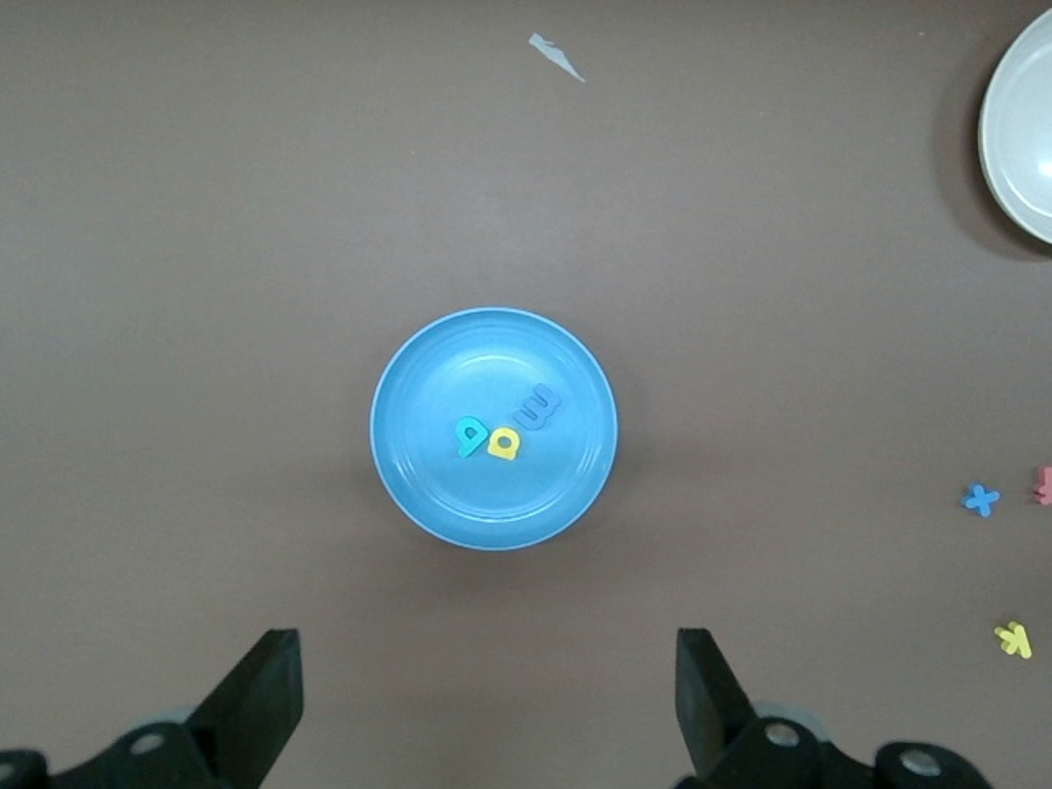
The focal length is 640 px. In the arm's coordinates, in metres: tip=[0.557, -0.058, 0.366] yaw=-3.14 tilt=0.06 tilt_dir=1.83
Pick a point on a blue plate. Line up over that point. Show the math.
Blue plate: pixel (495, 415)
Where the gripper would land: (512, 414)
Gap right in the picture ≈ -0.014 m
Gap up in the picture ≈ -0.001 m
Picture right, in the arm's axes = (cos(yaw), sin(yaw)) = (cos(-3.14), sin(-3.14)) = (-1.000, -0.002)
Picture up, in the arm's axes = (-sin(yaw), cos(yaw)) = (0.002, -1.000)
Move = gap right × picture right + gap up × picture up = -0.014 × (-1.000, -0.002) + (-0.001) × (0.002, -1.000) = (0.014, 0.001) m
Goal = tip + move = (0.557, -0.058) + (0.014, 0.001) = (0.571, -0.057) m
Distance to move = √(0.014² + 0.001²) = 0.014 m
Lined up to begin with (within 0.02 m)? 0.014 < 0.02, so yes
